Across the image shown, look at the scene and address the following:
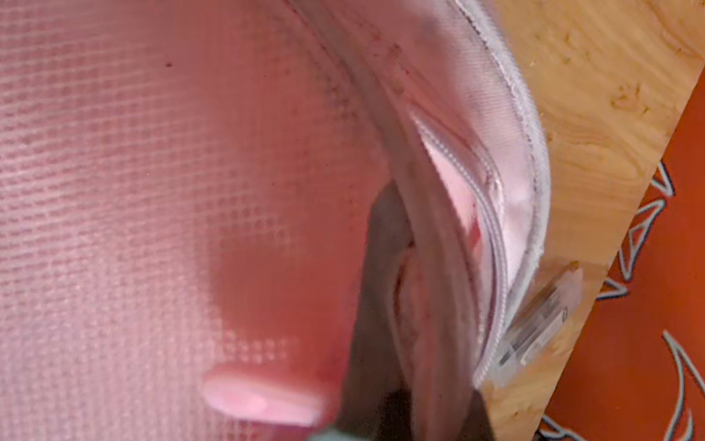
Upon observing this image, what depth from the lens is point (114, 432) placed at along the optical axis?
0.14 metres

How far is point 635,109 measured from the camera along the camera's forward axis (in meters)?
0.53

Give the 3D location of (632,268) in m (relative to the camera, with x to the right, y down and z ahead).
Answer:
(0.371, 0.059, 0.739)

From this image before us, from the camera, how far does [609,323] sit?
2.496 ft

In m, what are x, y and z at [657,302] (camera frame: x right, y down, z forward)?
(0.390, 0.097, 0.716)

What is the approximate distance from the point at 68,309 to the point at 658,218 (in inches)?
29.14

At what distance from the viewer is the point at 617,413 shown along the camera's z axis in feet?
2.47

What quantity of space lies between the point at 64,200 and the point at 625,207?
0.62 meters

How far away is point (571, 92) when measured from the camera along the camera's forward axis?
44.6 cm

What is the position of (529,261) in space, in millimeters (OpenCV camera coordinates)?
(56, 11, 177)

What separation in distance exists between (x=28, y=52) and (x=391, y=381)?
0.284ft

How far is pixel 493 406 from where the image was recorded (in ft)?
2.05

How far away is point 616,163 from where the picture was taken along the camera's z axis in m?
0.56

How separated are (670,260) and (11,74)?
29.79 inches

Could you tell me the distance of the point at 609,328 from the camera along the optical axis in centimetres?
76.1

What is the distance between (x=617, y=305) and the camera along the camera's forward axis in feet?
2.47

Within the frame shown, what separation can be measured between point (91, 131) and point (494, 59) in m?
0.10
